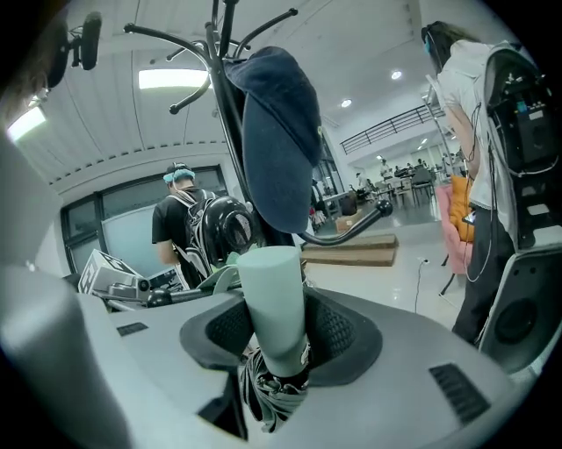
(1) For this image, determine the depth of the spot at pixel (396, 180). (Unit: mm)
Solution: Approx. 3006 millimeters
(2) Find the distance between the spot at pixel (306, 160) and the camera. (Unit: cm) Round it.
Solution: Approx. 12 centimeters
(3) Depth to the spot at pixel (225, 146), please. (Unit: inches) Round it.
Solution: Approx. 98 inches
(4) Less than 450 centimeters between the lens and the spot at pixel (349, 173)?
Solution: No
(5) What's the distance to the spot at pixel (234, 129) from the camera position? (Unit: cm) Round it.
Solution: Approx. 13 centimeters
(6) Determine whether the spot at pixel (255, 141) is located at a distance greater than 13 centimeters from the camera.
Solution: No
